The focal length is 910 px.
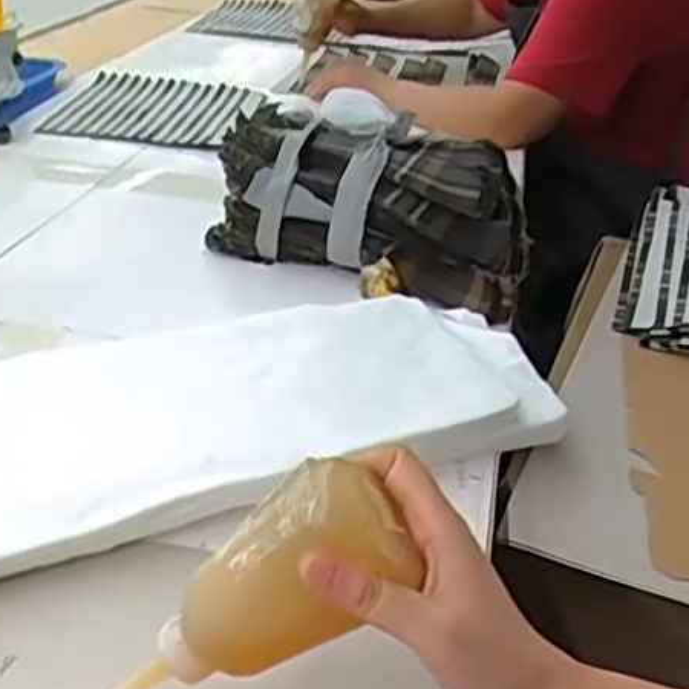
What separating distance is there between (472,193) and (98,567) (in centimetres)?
44.6

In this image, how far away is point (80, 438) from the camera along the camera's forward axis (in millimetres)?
587

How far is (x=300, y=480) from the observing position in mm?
386

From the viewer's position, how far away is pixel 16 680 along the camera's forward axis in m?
0.449

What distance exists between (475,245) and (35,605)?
1.506ft

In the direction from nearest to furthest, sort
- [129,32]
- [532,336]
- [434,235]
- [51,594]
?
1. [51,594]
2. [434,235]
3. [532,336]
4. [129,32]

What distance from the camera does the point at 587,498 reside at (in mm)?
612

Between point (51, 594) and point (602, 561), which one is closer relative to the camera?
point (51, 594)

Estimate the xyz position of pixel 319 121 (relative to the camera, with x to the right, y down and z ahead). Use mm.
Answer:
(-23, -204, 832)

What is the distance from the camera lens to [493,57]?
1.504 meters

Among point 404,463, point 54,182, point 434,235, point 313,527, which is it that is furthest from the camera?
point 54,182

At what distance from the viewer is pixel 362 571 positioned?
0.372 m

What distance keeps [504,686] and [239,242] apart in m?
0.527

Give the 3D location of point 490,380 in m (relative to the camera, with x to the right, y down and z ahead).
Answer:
(0.100, 0.025, 0.629)

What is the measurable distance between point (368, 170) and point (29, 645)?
468 millimetres

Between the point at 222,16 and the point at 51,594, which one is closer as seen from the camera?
the point at 51,594

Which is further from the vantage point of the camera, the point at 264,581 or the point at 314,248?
the point at 314,248

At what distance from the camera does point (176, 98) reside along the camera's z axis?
4.001 ft

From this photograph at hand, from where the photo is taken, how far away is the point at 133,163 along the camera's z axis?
1.031m

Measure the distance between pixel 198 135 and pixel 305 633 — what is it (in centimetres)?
89.0

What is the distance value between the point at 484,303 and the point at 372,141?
18.4cm

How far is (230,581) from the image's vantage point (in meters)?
0.379

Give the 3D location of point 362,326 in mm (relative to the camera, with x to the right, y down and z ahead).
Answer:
(13, -13, 660)
